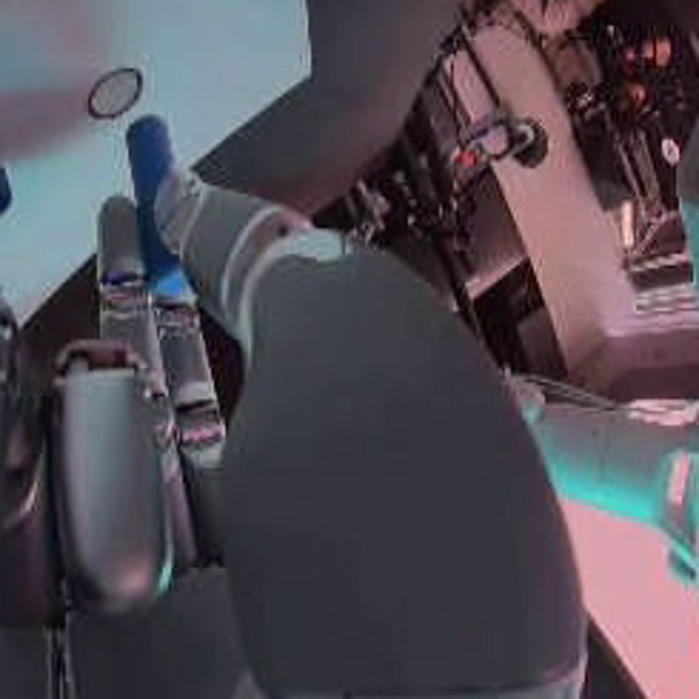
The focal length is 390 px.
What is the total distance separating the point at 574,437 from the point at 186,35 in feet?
1.579

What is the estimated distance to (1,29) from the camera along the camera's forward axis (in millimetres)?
55

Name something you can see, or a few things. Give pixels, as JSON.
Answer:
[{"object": "short blue cylindrical pin", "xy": [155, 181]}]

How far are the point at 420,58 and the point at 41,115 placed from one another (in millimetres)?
314

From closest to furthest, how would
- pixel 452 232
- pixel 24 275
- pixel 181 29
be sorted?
pixel 181 29 < pixel 24 275 < pixel 452 232

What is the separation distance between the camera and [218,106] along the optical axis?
0.172 m

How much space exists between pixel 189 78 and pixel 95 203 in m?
0.076

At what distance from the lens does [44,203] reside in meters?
0.126

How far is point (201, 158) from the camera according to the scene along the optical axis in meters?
0.208

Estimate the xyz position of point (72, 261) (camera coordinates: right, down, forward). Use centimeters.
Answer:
(-16.9, -4.5, 19.3)

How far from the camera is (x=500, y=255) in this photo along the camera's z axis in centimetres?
155.0

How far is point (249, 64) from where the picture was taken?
160 millimetres

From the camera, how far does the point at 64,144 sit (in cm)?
10.7

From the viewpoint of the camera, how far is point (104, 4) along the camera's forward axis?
7.6 centimetres

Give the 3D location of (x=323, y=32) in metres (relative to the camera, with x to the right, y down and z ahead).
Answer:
(-0.008, -0.137, 0.182)

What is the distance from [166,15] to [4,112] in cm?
6.0

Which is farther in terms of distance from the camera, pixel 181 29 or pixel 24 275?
pixel 24 275
